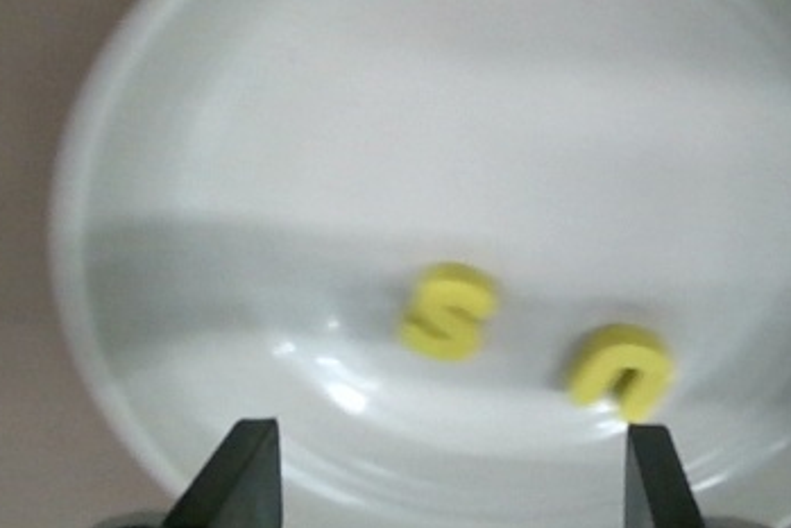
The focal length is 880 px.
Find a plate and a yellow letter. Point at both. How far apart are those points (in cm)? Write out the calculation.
Plate: pixel (563, 69), depth ≈ 19.3 cm
Yellow letter: pixel (452, 302), depth ≈ 21.1 cm
Offset across the image ≈ 6.0 cm
Depth offset = 21.1 - 19.3 = 1.8 cm
Distance = √(offset across the image² + depth offset²) = √(6.0² + 1.8²) = 6.3 cm
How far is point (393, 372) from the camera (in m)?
0.226
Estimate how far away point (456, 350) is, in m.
0.216
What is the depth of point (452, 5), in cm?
18.6
